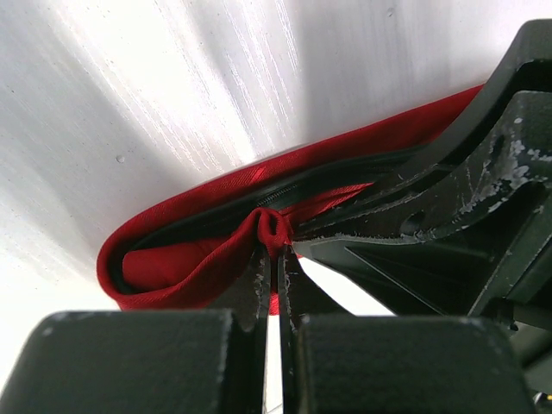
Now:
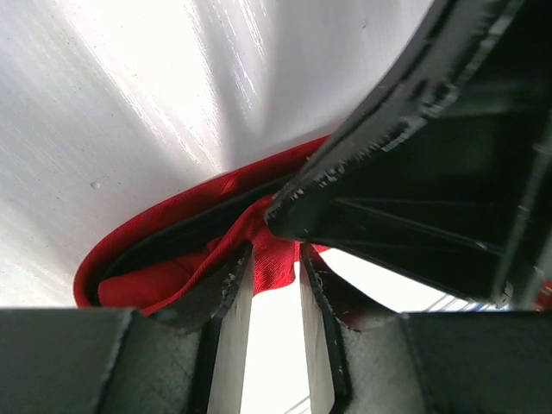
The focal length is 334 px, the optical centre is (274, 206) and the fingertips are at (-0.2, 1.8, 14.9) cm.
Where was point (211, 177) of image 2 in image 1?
[238, 167]
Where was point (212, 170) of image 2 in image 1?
[234, 160]
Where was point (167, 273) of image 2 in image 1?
[186, 254]
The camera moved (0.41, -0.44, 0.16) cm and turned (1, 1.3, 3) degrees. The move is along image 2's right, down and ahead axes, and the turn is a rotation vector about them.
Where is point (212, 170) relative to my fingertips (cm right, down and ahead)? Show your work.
In image 1: (234, 160)
Lens distortion: small
Corrected for the turn = (234, 160) rotated by (-1, -1.3, -3) degrees = (224, 168)
Shift in x = 224 - 212 = 12 px
Pixels from centre = 224 - 274 = -50 px
Depth = (focal length × move right - pixels from centre × move ahead) / shift = (334 × 0.41 - (-50) × 0.16) / 12 = (136.94 - (-8)) / 12 = 144.94 / 12 = 12.1 cm
Right of the camera = (x - centre x) × depth / focal length = (212 - 274) × 12.1 / 334 = -2.2 cm
Down from the camera = (y - centre y) × depth / focal length = (170 - 206) × 12.1 / 334 = -1.3 cm
From the fingertips = (right, down, depth) - fingertips = (-2.2, -1.3, 12.1) - (-0.2, 1.8, 14.9) = (-2.0, -3.1, -2.8) cm
Between the fingers? no
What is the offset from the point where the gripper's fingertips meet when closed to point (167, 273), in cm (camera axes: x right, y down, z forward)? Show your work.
In image 1: (186, 254)
Lens distortion: small
Corrected for the turn = (186, 254) rotated by (-1, -1.3, -3) degrees = (180, 265)
Shift in x = 180 - 167 = 13 px
Pixels from centre = 180 - 274 = -94 px
Depth = (focal length × move right - pixels from centre × move ahead) / shift = (334 × 0.41 - (-94) × 0.16) / 13 = (136.94 - (-15.04)) / 13 = 151.98 / 13 = 11.7 cm
Right of the camera = (x - centre x) × depth / focal length = (167 - 274) × 11.7 / 334 = -3.7 cm
Down from the camera = (y - centre y) × depth / focal length = (273 - 206) × 11.7 / 334 = 2.3 cm
From the fingertips = (right, down, depth) - fingertips = (-3.7, 2.3, 11.7) - (-0.2, 1.8, 14.9) = (-3.5, 0.5, -3.2) cm
Between the fingers? no
